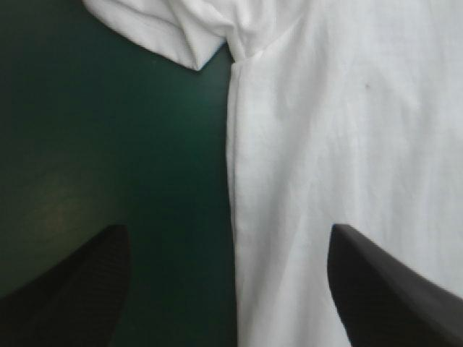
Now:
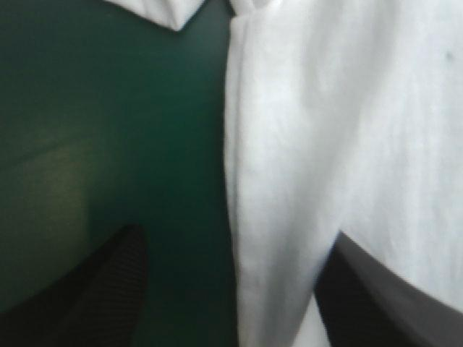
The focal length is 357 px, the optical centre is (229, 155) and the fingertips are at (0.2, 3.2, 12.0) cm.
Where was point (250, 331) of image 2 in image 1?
[245, 277]
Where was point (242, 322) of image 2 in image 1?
[239, 271]
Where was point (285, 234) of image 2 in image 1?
[268, 203]
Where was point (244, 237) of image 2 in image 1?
[240, 207]
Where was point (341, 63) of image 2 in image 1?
[298, 90]
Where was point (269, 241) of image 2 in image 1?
[257, 209]
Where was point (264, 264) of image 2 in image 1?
[254, 226]
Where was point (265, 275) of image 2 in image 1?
[256, 235]
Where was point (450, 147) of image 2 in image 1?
[373, 144]
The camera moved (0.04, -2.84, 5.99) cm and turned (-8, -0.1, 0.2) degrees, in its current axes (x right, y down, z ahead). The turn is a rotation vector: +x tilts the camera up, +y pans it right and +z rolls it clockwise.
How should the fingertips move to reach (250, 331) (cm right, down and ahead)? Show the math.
Same point in image 1: (245, 277)
Lens distortion: small
With the camera's turn undone = (245, 277) rotated by (8, 0.1, -0.2) degrees = (245, 223)
Shift in y = 223 − 331 = -108 px
Pixels from centre = 223 − 155 = 68 px
Depth = (focal length × move down − pixels from centre × move ahead) ÷ shift = (357 × (-2.84) − 68 × 5.99) ÷ (-108) = (-1013.88 − 407.32) ÷ (-108) = -1421.2 ÷ (-108) = 13.2 cm
Right of the camera = (x − centre x) × depth ÷ focal length = (250 − 229) × 13.2 ÷ 357 = 0.8 cm
Down from the camera = (y − centre y) × depth ÷ focal length = (331 − 155) × 13.2 ÷ 357 = 6.5 cm
From the fingertips = (right, down, depth) − fingertips = (0.8, 6.5, 13.2) − (0.2, 3.2, 12.0) = (0.6, 3.3, 1.2) cm
Would the fingertips close on that exact spot? no
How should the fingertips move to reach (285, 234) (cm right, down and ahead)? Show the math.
Same point in image 1: (268, 203)
Lens distortion: small
With the camera's turn undone = (268, 203) rotated by (8, 0.1, -0.2) degrees = (268, 153)
Shift in y = 153 − 234 = -81 px
Pixels from centre = 153 − 155 = -2 px
Depth = (focal length × move down − pixels from centre × move ahead) ÷ shift = (357 × (-2.84) − (-2) × 5.99) ÷ (-81) = (-1013.88 − (-11.98)) ÷ (-81) = -1001.9 ÷ (-81) = 12.4 cm
Right of the camera = (x − centre x) × depth ÷ focal length = (285 − 229) × 12.4 ÷ 357 = 1.9 cm
Down from the camera = (y − centre y) × depth ÷ focal length = (234 − 155) × 12.4 ÷ 357 = 2.7 cm
From the fingertips = (right, down, depth) − fingertips = (1.9, 2.7, 12.4) − (0.2, 3.2, 12.0) = (1.7, -0.5, 0.4) cm
Would the fingertips close on that exact spot? yes
